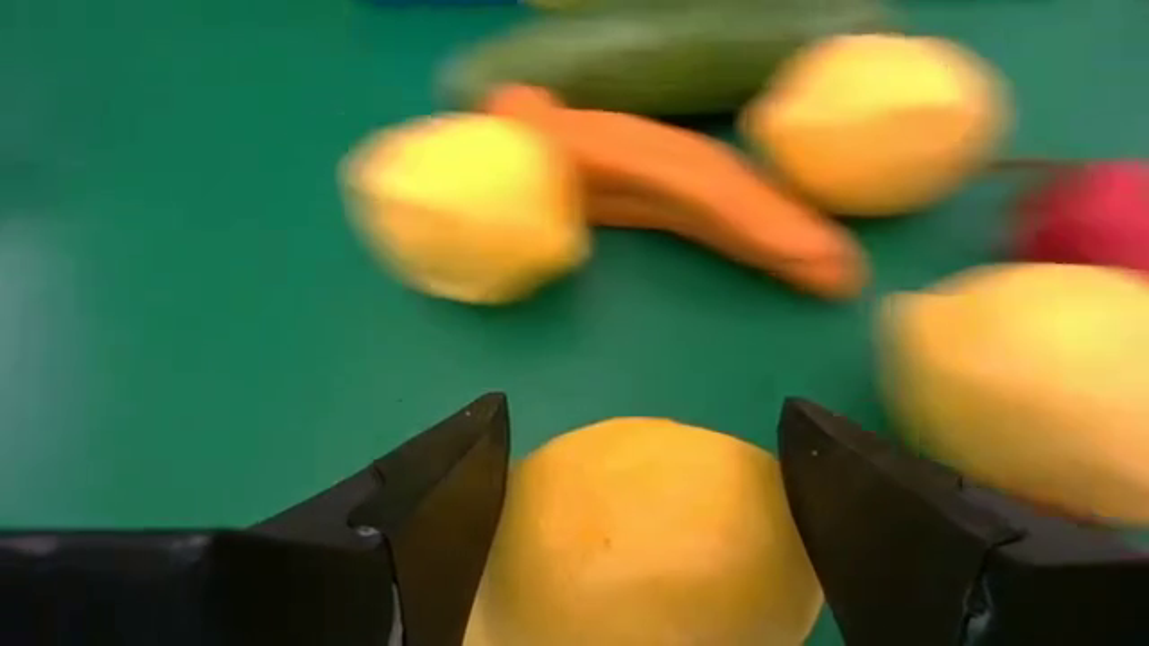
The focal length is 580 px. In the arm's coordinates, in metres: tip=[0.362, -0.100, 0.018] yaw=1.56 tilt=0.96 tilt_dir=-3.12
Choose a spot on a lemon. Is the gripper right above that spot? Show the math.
Lemon: pixel (641, 535)
Where the gripper would land: (633, 430)
Error right in the image ~ 0.000 m
Error up in the image ~ -0.021 m
Image right, in the arm's axes = (cos(yaw), sin(yaw)) = (cos(1.56), sin(1.56)) = (0.011, 1.000)
Image up, in the arm's axes = (-sin(yaw), cos(yaw)) = (-1.000, 0.011)
Move = error right * image right + error up * image up = 0.000 * (0.011, 1.000) + (-0.021) * (-1.000, 0.011) = (0.021, 0.000) m
New position = tip + move = (0.362, -0.100) + (0.021, 0.000) = (0.383, -0.100) m
Length of the move = sqrt(0.021**2 + 0.000**2) = 0.021 m
Lined up (within 0.02 m)? 0.021 >= 0.02, so no
